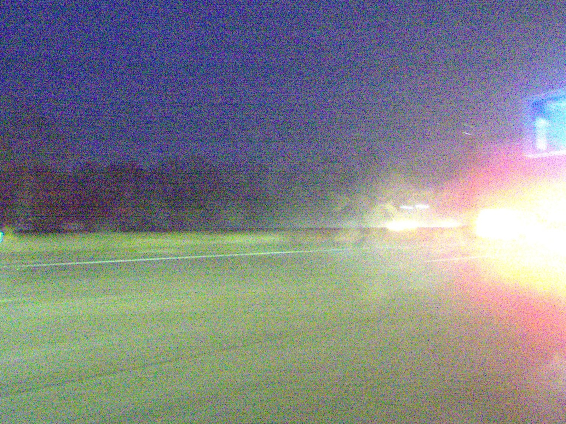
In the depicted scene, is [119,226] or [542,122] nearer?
[119,226]

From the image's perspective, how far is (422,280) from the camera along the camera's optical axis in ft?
26.1

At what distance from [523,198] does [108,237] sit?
2362 centimetres

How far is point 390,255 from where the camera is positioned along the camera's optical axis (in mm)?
12205

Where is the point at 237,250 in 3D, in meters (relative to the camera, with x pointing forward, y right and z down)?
(12.50, -1.64, 1.33)

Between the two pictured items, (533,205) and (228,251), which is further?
(533,205)

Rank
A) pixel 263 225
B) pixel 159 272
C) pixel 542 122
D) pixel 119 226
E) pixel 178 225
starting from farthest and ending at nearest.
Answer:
pixel 542 122 → pixel 263 225 → pixel 178 225 → pixel 119 226 → pixel 159 272

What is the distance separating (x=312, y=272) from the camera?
8.74 meters

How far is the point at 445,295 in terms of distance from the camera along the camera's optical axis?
259 inches

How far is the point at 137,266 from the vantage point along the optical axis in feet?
28.2

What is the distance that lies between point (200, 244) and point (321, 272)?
18.1ft

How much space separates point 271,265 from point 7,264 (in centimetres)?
668

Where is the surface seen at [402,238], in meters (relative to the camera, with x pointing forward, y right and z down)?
(18.63, 6.27, 1.36)

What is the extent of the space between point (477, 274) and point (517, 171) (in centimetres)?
1712

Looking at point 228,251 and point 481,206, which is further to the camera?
point 481,206

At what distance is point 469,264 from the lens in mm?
10861

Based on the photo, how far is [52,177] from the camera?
32.4 metres

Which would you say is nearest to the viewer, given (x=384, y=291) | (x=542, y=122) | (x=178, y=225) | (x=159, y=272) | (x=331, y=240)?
(x=384, y=291)

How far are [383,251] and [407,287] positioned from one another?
6.40 metres

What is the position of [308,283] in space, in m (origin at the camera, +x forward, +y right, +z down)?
(7.27, 0.52, 1.45)

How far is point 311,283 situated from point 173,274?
3.10 meters

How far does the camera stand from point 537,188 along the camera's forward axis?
2187 centimetres

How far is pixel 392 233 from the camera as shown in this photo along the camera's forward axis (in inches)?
724
